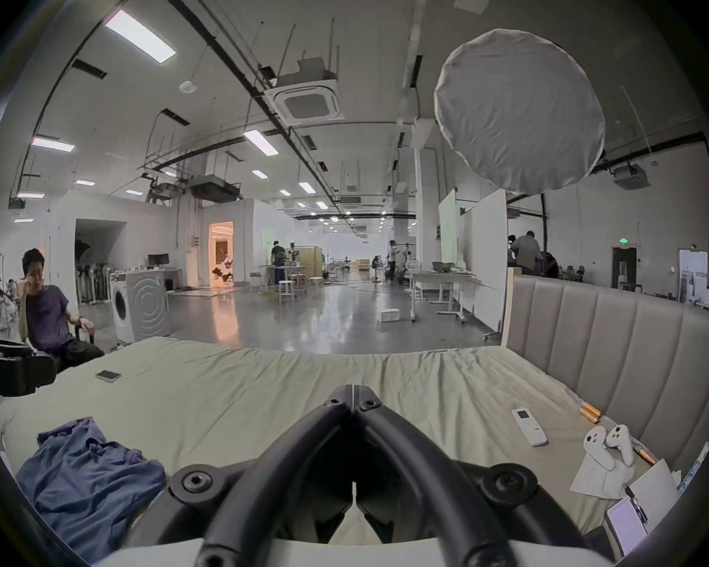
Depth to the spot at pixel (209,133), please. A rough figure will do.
467 centimetres.

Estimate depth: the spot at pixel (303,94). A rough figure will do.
241 centimetres.

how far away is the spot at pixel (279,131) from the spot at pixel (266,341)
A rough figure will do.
399 centimetres.

